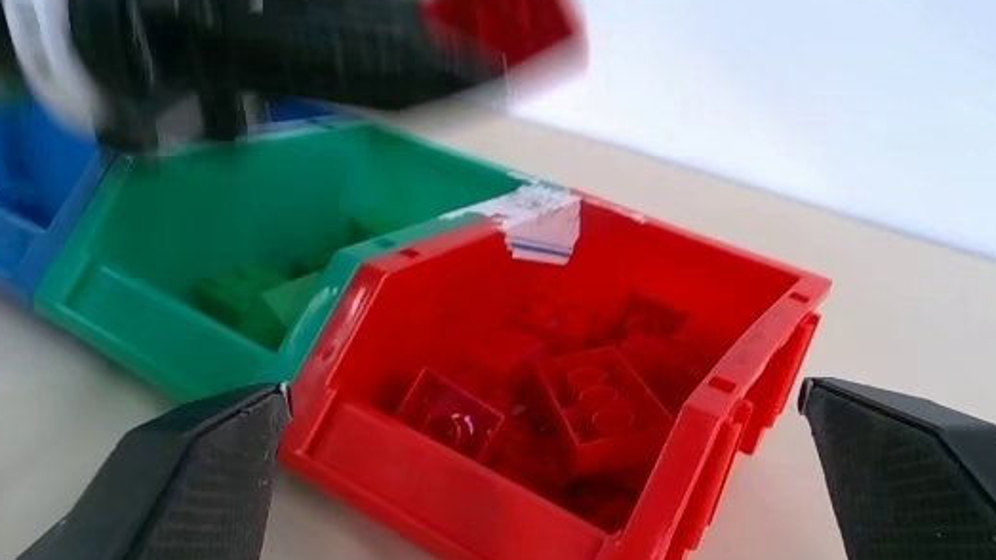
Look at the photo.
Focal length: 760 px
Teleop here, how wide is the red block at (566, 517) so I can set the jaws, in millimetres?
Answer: 123mm
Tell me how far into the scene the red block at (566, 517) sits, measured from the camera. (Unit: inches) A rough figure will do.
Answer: 8in
